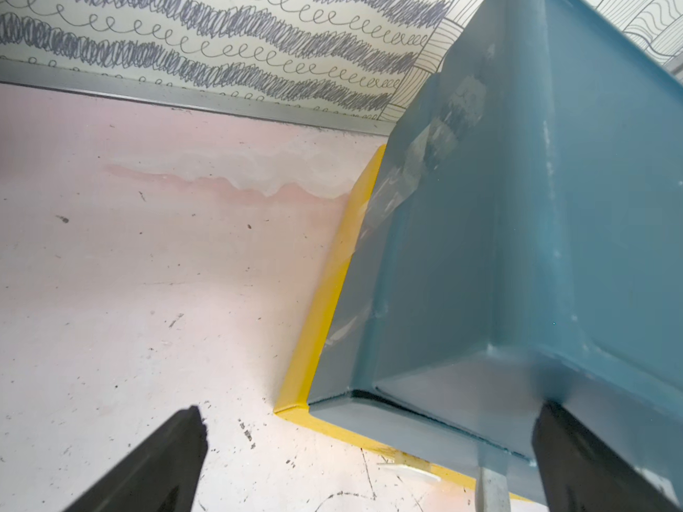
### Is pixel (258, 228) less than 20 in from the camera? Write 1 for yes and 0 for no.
1

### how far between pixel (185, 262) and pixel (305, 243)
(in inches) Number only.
3.8

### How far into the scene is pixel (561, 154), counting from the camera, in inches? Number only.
4.0

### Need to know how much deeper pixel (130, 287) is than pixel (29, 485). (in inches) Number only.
2.0

